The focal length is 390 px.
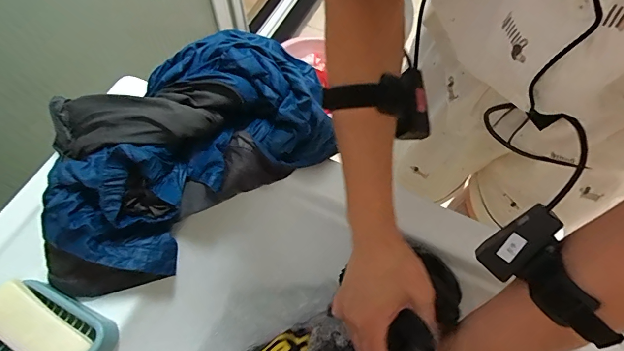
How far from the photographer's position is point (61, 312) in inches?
16.47

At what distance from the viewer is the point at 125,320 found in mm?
439

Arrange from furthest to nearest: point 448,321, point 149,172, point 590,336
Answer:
1. point 149,172
2. point 448,321
3. point 590,336

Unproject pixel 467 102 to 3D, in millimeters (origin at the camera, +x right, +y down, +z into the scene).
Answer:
(159, -74, 395)

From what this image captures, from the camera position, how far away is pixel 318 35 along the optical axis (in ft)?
5.247

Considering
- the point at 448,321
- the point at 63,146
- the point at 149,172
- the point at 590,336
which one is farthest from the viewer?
the point at 63,146

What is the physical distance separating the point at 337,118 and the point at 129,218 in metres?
0.245

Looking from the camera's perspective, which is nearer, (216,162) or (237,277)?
(216,162)

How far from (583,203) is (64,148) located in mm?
647

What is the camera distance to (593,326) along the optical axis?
0.981 ft

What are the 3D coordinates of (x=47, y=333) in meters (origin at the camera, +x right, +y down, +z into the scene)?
(-0.266, 0.159, 0.390)

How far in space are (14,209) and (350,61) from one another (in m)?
0.430

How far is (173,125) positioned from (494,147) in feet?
1.259

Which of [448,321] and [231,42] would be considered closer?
[448,321]

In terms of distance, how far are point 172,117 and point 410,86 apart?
25.5cm

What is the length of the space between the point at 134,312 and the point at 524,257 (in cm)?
40.8

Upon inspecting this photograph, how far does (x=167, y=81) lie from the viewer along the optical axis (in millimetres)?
474

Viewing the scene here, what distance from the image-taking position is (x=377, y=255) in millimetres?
346

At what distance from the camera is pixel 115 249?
41.5 centimetres

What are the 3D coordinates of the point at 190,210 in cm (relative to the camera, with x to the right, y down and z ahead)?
(-14.6, 4.2, 46.3)

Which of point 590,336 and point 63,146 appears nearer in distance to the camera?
point 590,336

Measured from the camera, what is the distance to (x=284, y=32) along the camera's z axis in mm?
1694

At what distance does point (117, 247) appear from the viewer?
41.7 cm
